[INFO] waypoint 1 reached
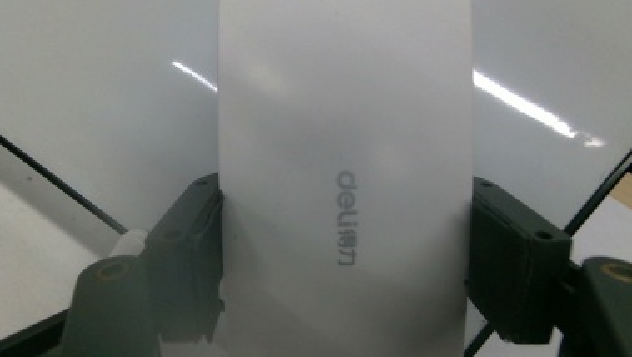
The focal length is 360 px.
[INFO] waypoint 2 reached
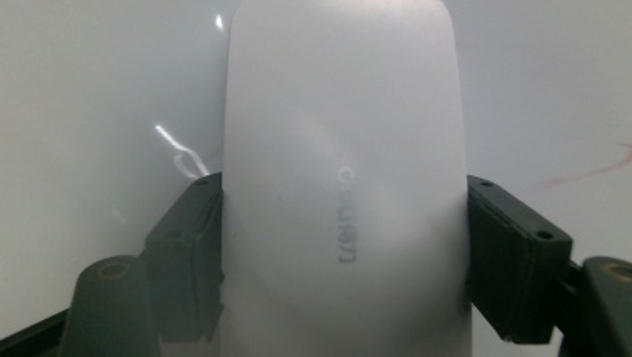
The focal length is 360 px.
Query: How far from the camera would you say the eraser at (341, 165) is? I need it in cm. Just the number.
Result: 8.6
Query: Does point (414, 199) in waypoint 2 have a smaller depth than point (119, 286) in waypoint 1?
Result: no
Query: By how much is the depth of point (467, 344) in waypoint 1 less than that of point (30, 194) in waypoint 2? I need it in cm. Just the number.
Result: 2.1
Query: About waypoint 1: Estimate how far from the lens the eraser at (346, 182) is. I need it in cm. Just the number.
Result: 8.3
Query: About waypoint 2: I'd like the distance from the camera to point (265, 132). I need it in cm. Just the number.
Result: 8.7
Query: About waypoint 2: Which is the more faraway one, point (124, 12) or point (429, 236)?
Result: point (124, 12)
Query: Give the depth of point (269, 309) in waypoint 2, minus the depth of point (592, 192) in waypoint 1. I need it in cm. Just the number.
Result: -2.1
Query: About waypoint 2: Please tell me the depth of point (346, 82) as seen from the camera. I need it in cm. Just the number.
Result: 8.9
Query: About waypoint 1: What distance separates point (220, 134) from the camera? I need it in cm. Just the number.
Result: 8.4
